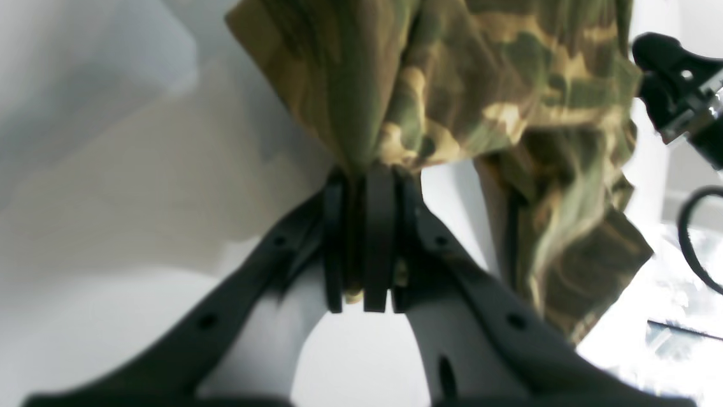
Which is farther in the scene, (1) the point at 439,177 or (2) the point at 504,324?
(1) the point at 439,177

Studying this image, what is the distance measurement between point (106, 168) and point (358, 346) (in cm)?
12.7

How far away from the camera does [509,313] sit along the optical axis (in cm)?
6.4

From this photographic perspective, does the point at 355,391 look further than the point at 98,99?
Yes

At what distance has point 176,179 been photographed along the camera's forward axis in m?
0.109

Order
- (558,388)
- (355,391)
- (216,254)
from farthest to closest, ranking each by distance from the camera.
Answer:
(355,391)
(216,254)
(558,388)

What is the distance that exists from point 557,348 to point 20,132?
0.423ft

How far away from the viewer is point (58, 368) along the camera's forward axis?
93 millimetres

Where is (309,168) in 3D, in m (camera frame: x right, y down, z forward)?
(-0.021, -0.014, 0.141)

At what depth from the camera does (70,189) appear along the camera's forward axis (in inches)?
3.67

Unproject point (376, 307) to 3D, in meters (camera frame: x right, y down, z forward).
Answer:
(0.005, 0.031, 0.101)

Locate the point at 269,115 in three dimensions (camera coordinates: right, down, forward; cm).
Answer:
(-3.4, -3.2, 12.9)

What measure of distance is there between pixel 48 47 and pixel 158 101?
0.027 m

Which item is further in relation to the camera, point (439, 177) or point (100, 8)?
point (439, 177)

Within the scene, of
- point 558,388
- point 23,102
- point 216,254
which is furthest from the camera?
point 216,254

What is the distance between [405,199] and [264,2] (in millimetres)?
71

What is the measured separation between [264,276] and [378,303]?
3.9 centimetres

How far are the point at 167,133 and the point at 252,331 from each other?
0.074m

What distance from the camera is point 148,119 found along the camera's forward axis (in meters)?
0.104

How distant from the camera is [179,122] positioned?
10.9 cm

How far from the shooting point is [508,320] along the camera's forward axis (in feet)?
0.210

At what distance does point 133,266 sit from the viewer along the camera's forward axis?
0.338ft

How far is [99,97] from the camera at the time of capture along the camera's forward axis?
0.096 metres
